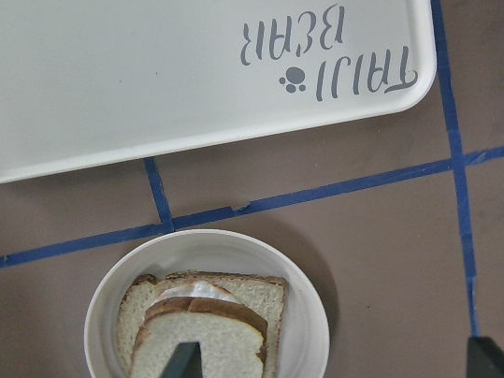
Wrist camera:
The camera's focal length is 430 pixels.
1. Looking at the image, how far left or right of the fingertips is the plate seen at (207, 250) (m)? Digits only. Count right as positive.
-0.089
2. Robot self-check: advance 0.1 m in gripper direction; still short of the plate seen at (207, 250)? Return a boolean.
true
